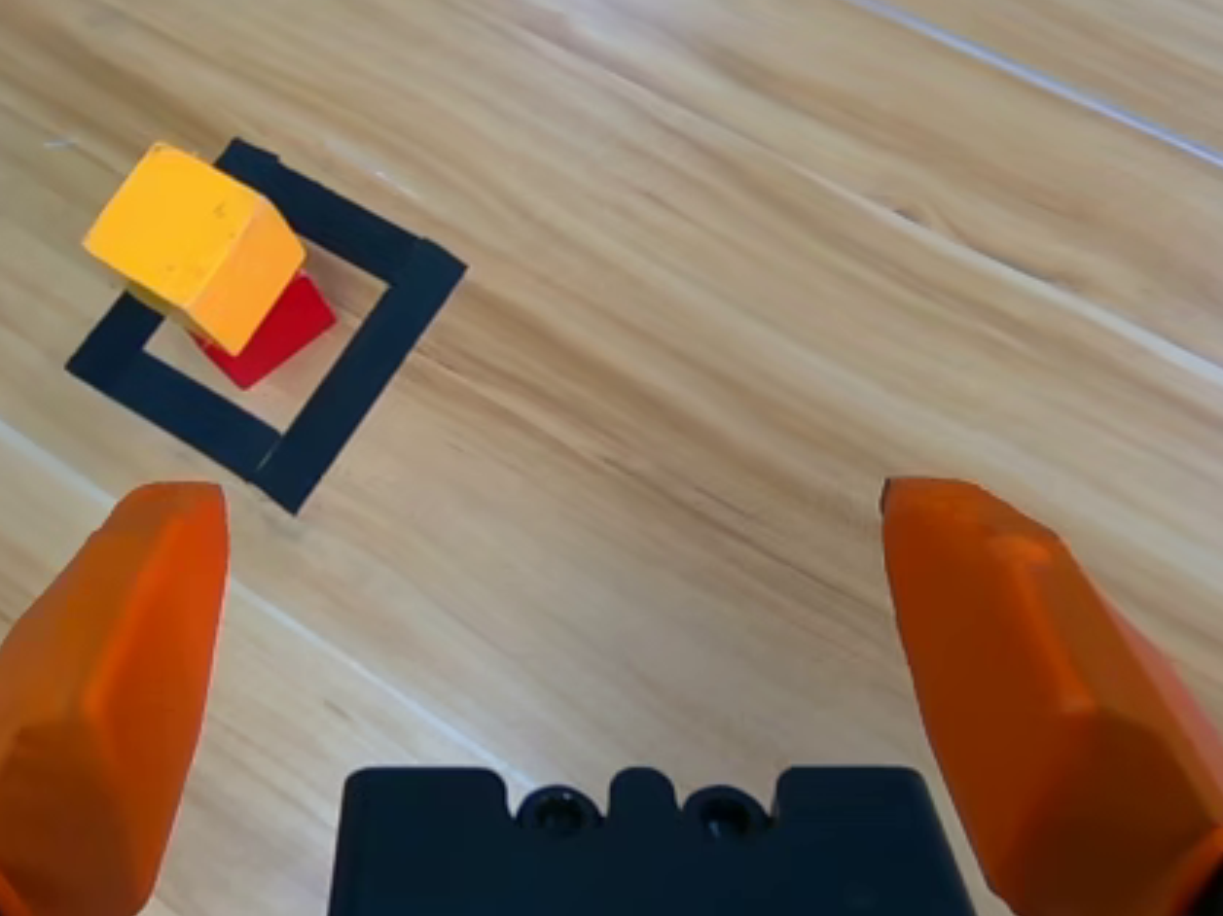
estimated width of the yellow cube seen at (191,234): 2.1 inches.
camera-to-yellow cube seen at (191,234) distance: 12.4 inches.
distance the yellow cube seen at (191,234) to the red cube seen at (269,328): 2.1 inches.
